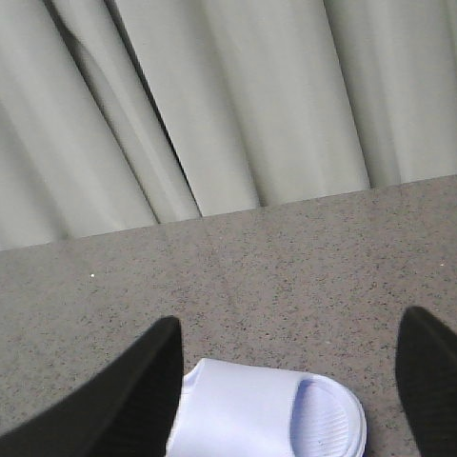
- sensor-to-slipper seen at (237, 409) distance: 32 cm
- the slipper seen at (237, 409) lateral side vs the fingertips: left
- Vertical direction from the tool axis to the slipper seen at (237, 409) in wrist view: down
